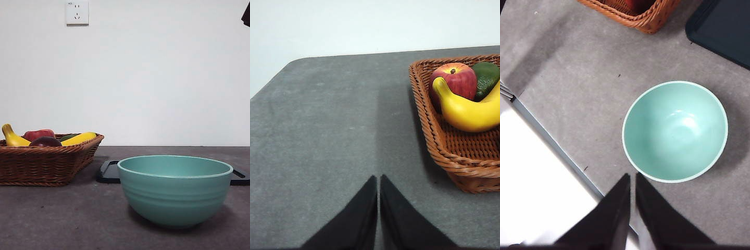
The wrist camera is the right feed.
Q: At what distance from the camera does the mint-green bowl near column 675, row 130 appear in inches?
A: 12.5 in
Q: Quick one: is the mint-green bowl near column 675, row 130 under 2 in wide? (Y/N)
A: N
